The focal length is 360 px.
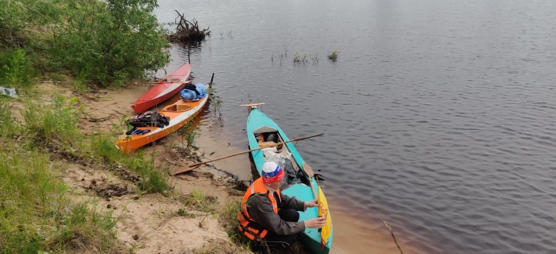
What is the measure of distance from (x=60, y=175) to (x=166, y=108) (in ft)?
23.8

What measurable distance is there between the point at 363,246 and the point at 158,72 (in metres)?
15.7

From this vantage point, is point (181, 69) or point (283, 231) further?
point (181, 69)

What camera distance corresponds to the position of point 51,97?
10398 mm

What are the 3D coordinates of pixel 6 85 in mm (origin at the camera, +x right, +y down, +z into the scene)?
(-7009, -1077, 9367)

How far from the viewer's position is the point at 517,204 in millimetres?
9070

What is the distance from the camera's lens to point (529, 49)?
21.0m

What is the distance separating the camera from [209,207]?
7.09 metres

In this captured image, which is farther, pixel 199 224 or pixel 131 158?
pixel 131 158

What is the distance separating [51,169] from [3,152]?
2.22 feet

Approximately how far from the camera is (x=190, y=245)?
16.0ft

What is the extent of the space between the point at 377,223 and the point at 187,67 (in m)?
13.3

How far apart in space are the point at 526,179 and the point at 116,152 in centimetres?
1056

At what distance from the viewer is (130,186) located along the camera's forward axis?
252 inches

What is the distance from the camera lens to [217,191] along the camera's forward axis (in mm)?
8742

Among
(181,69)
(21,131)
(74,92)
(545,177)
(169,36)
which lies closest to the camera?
(21,131)

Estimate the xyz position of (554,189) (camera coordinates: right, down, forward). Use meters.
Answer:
(7.22, 1.63, 9.46)

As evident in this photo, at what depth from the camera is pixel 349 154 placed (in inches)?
459

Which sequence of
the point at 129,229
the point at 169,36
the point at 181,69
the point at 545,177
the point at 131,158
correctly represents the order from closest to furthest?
1. the point at 129,229
2. the point at 131,158
3. the point at 545,177
4. the point at 181,69
5. the point at 169,36

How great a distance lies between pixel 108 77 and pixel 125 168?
8.04 m

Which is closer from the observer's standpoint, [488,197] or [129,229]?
[129,229]

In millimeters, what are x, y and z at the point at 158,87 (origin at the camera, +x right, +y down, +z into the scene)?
(-4974, -1643, 15047)

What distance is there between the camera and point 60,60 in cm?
1263
